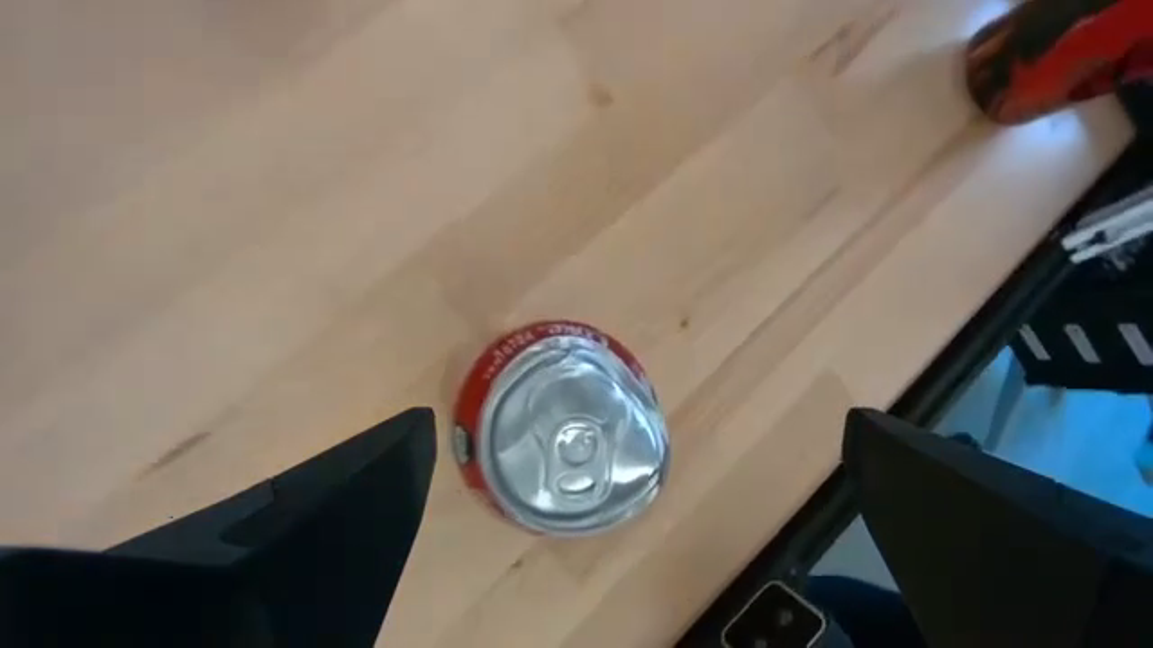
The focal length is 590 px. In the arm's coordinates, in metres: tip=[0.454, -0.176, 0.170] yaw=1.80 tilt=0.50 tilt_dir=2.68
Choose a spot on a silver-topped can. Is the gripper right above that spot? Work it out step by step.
Silver-topped can: at (559, 432)
Spot straight below the gripper: (557, 405)
Offset right in the image ~ 0.000 m
Offset up in the image ~ -0.007 m
Image right, in the arm's axes = (cos(yaw), sin(yaw)) = (cos(1.80), sin(1.80)) = (-0.227, 0.974)
Image up, in the arm's axes = (-sin(yaw), cos(yaw)) = (-0.974, -0.227)
Move = offset right * image right + offset up * image up = 0.000 * (-0.227, 0.974) + (-0.007) * (-0.974, -0.227) = (0.007, 0.002) m
Target = tip + move = (0.454, -0.176) + (0.007, 0.002) = (0.461, -0.174) m
Length of the move = sqrt(0.007**2 + 0.002**2) = 0.007 m
Lined up (within 0.02 m)? 0.007 < 0.02, so yes
